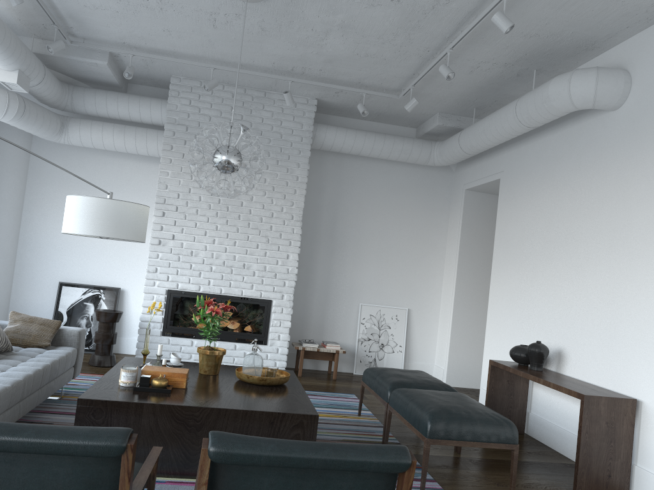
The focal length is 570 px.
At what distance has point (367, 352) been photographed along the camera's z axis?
23.3 feet

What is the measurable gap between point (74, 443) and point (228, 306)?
8.23 ft

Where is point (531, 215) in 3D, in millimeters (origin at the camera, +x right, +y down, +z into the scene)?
(1941, -283, 5388)

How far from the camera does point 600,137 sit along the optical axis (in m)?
4.47

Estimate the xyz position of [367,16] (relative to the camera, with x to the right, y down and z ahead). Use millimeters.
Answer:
(315, -1774, 4400)

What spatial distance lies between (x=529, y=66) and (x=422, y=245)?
9.51 ft

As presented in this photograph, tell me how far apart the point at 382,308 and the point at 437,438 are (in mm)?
3924

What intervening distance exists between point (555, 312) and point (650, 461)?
145cm

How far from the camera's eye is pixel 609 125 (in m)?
4.38

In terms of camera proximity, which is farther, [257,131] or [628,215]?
[257,131]

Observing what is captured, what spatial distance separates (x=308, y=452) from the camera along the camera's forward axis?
1.68 metres

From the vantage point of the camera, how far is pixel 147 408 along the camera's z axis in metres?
3.06

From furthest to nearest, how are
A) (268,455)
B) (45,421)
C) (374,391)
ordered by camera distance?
(374,391) > (45,421) > (268,455)

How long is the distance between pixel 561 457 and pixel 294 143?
13.6 ft

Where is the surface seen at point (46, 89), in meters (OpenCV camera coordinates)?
(-2.85, -1.58, 5.74)

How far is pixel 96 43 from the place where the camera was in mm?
5605

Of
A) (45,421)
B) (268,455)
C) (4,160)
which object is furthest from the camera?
(4,160)

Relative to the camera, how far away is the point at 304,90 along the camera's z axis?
635 cm

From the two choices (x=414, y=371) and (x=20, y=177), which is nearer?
(x=414, y=371)

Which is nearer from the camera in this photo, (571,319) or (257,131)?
(571,319)

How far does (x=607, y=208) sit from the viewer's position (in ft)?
14.1

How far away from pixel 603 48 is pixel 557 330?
2.30m

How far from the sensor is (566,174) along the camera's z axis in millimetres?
4887
